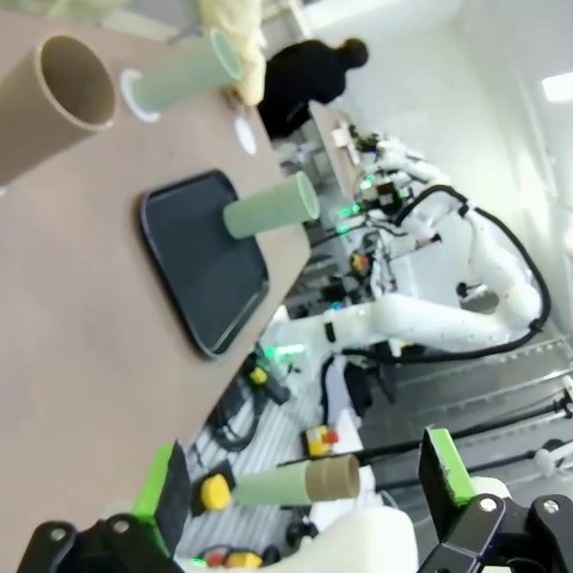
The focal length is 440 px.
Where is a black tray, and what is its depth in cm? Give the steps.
Pixel: (213, 273)
Opposite edges: (176, 184), (238, 330)
Apparent size = √((238 − 176)² + (330 − 184)²) = 159 px
Real size ≈ 25.7 cm
Depth = focal length × real size ÷ apparent size = 440 × 25.7 ÷ 159 = 71.1 cm
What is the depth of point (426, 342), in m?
1.021
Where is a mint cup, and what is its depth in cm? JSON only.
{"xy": [287, 203], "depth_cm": 73.9}
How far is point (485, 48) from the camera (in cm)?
393.3
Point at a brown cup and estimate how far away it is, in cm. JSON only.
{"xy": [13, 122], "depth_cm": 25.2}
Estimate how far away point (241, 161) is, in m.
0.968
